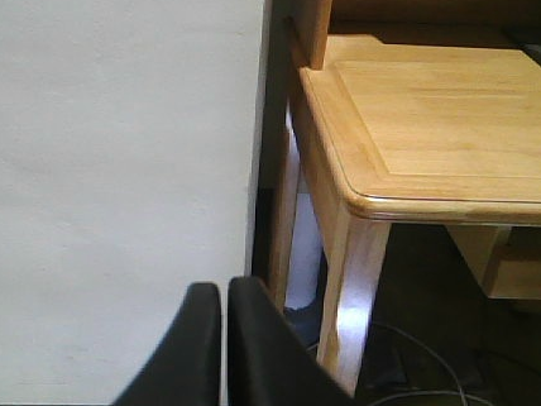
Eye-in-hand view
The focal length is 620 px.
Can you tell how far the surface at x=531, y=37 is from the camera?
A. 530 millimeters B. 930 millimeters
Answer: B. 930 millimeters
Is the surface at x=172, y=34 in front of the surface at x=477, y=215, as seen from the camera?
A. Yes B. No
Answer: B. No
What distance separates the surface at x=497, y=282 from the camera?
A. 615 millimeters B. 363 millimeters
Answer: A. 615 millimeters
